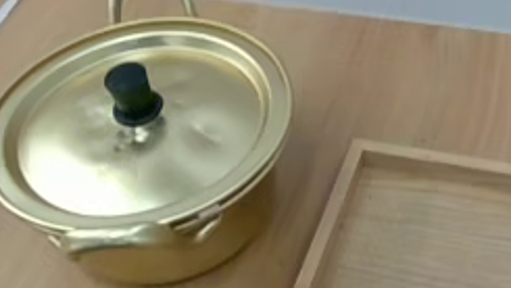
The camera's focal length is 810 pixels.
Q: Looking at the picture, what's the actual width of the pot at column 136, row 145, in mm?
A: 161 mm
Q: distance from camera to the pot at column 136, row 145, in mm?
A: 419 mm
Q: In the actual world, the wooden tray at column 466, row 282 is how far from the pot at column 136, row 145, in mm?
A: 186 mm
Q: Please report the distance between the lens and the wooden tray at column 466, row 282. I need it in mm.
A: 426 mm
